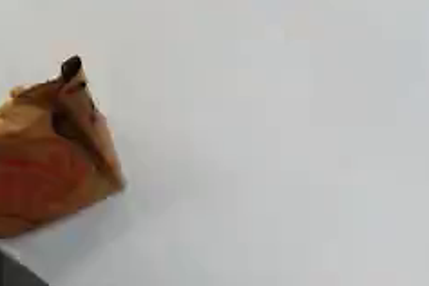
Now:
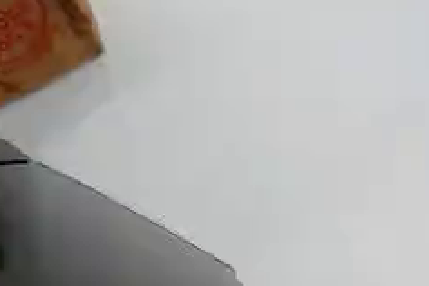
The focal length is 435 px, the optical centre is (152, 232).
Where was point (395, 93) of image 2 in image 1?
[401, 232]
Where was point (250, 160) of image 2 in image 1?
out of view
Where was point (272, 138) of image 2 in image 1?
[284, 271]
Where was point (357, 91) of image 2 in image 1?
[364, 229]
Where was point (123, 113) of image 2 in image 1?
[141, 243]
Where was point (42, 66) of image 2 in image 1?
[68, 201]
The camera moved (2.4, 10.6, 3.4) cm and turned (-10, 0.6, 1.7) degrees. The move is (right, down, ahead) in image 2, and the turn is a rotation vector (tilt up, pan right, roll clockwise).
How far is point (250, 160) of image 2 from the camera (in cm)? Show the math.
Same point in image 1: out of view, so can't triangulate
Depth ~ 89.7 cm
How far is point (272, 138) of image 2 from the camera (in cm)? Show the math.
Same point in image 1: (284, 271)
Lens distortion: small
With the camera's turn undone = (284, 271) rotated by (10, -0.6, -1.7) degrees = (279, 191)
Parallax in y = 191 - 138 = 53 px
Pixels from centre = 191 - 232 = -41 px
Depth = (focal length * move down - pixels from centre * move ahead) / parallax = (435 * 10.6 - (-41) * 3.4) / 53 = (4611 - (-139.4)) / 53 = 4750.4 / 53 = 89.6 cm
